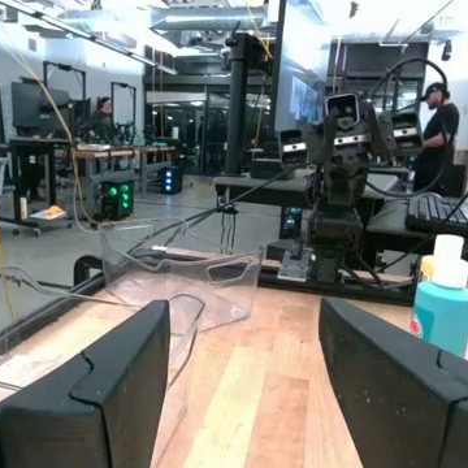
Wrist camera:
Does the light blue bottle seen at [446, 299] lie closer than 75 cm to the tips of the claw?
Yep

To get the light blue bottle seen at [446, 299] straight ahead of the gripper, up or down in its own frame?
Down

